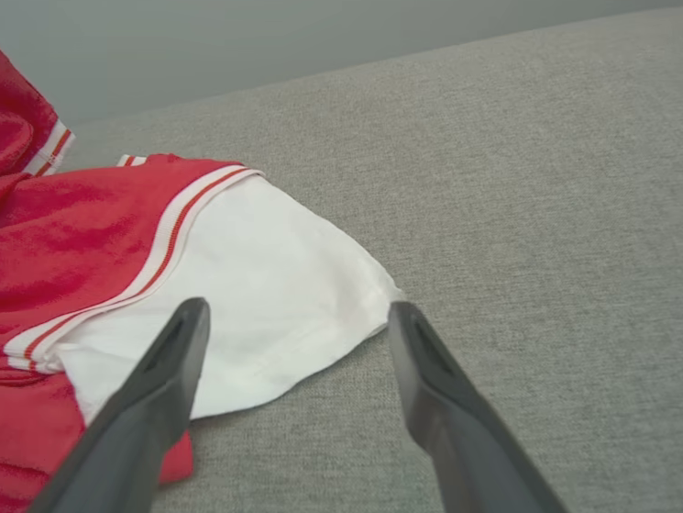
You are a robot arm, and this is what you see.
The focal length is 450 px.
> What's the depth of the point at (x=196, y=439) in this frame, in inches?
Close to 6.3 in.
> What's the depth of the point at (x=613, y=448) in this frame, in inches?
Close to 5.8 in.
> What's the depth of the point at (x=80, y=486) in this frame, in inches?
Close to 2.2 in.
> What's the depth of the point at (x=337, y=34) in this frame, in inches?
Close to 21.5 in.
